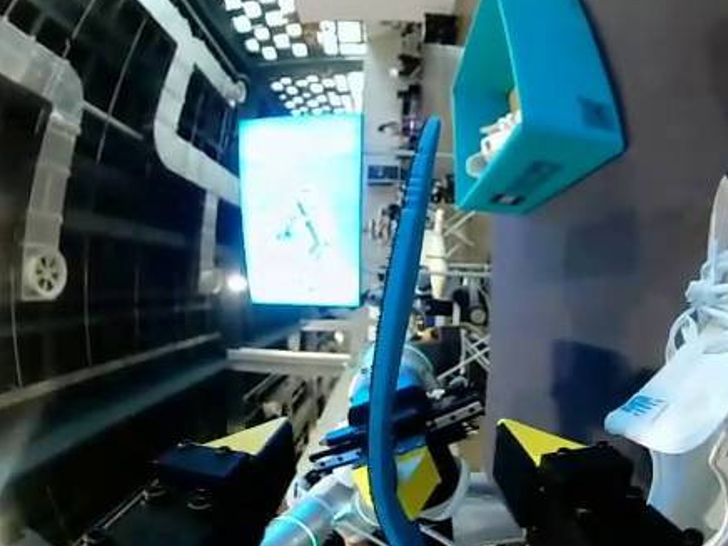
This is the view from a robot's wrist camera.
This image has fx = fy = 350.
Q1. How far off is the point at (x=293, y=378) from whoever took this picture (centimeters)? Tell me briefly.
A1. The point at (x=293, y=378) appears at a camera distance of 726.1 centimeters.

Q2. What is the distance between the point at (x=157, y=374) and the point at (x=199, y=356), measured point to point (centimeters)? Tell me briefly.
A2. The point at (x=199, y=356) lies at a distance from the point at (x=157, y=374) of about 108.2 centimeters.

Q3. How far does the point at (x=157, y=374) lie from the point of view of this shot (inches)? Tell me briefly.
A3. From where the picture was taken, the point at (x=157, y=374) is about 198.1 inches away.

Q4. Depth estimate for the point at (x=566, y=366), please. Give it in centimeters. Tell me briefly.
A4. The camera sees the point at (x=566, y=366) at a depth of 45.7 centimeters.

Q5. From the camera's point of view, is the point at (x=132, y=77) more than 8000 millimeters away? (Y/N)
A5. N.

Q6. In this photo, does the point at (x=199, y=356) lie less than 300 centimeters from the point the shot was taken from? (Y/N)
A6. N.

